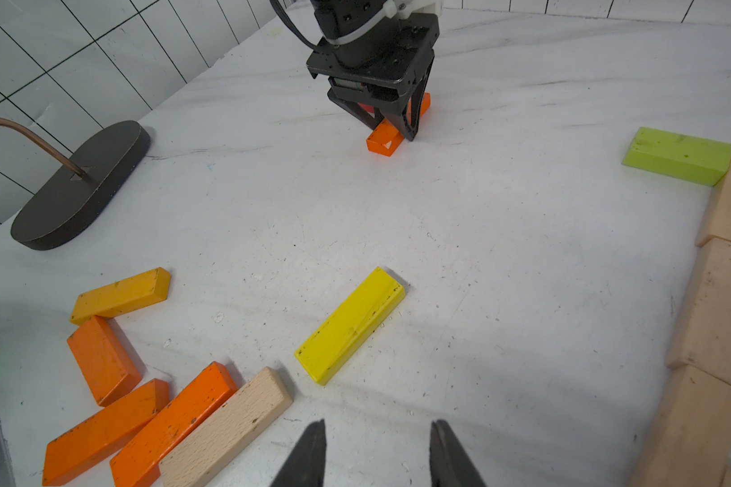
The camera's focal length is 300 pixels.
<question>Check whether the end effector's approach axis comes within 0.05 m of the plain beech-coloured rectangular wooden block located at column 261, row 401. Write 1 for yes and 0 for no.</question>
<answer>0</answer>
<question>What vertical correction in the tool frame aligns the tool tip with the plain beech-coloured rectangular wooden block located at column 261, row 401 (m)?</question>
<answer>The gripper should go 0.082 m down.</answer>
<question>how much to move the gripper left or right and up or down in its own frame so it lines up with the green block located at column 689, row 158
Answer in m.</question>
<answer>To center the green block located at column 689, row 158 on the tool axis, the gripper moves 0.234 m right and 0.053 m up.</answer>
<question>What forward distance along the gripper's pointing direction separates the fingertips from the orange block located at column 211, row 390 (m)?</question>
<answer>About 0.095 m, forward only.</answer>
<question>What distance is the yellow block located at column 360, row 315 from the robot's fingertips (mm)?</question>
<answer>The yellow block located at column 360, row 315 is 130 mm away.</answer>
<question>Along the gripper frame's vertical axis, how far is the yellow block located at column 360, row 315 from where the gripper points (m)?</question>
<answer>Shift 0.043 m down.</answer>
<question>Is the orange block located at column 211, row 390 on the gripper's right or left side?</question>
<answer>Left for the orange block located at column 211, row 390.</answer>
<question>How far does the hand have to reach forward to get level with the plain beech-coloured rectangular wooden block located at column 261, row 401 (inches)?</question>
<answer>Approx. 3.3 in.</answer>
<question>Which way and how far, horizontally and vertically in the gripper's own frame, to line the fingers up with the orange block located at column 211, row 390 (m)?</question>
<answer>The gripper should go 0.121 m left and 0.086 m down.</answer>
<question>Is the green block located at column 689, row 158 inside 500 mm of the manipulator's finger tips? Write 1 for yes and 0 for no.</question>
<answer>1</answer>
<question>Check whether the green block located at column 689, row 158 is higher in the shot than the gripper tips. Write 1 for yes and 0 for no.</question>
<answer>1.</answer>
